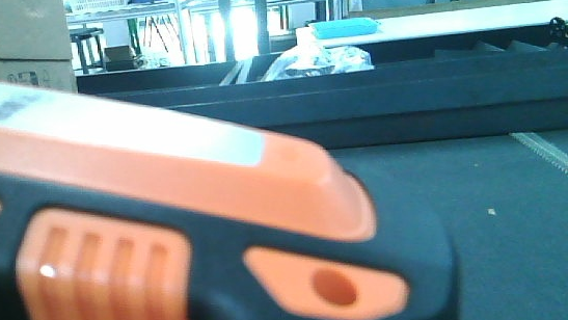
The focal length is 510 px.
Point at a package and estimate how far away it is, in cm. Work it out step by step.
Location: (308, 60)
Edge pixels: (273, 64), (368, 53)
Span in pixels = √((368 - 273)² + (64 - 53)²) = 96 px
True span ≈ 26.6 cm
Depth = focal length × true span / span in pixels = 510 × 26.6 / 96 = 141.3 cm
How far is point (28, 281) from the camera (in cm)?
6.0
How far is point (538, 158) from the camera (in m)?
0.59
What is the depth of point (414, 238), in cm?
7.2
